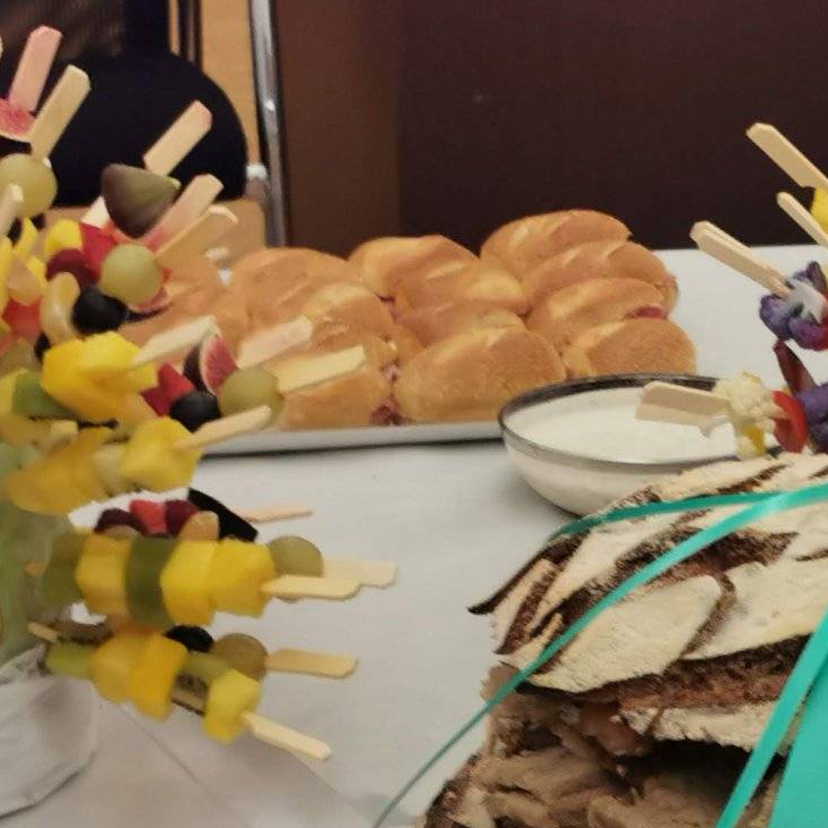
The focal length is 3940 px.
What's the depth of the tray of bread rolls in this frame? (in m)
2.04 metres

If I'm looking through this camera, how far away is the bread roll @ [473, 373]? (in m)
1.95 metres

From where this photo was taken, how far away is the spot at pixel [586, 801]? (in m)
1.27 metres

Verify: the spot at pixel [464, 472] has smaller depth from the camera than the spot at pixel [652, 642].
no

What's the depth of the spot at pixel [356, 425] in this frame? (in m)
1.96 metres

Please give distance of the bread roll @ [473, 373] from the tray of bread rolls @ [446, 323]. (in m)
0.10 metres

